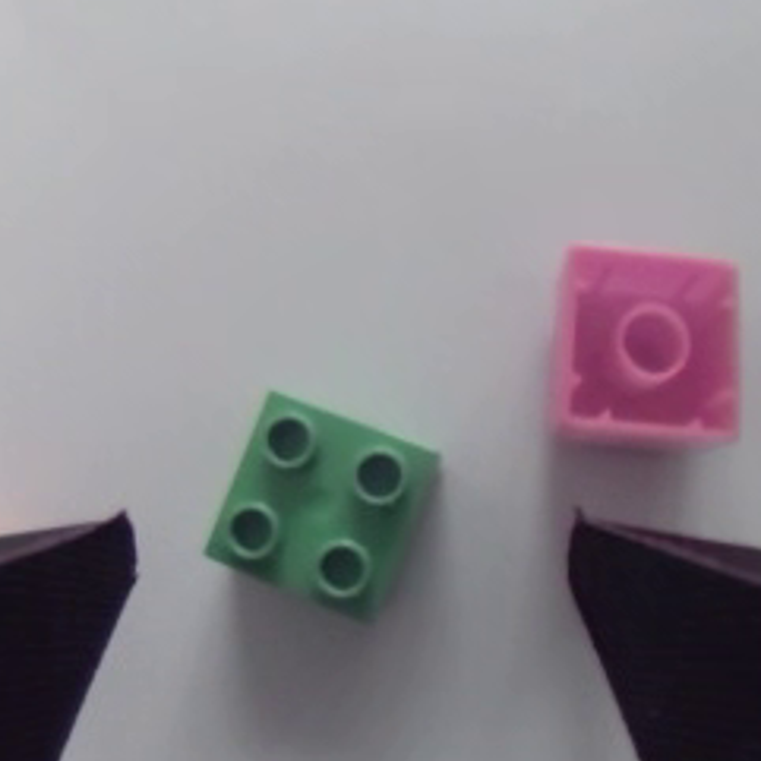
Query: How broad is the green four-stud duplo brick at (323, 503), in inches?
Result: 1.2 in wide.
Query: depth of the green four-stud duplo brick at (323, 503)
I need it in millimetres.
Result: Depth: 116 mm.
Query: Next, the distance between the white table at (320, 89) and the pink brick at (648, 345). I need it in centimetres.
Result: Close to 9.4 cm.
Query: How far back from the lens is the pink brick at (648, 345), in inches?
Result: Roughly 4.6 in from the viewpoint.
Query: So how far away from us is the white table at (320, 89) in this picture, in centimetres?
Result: Somewhere near 15.9 cm.
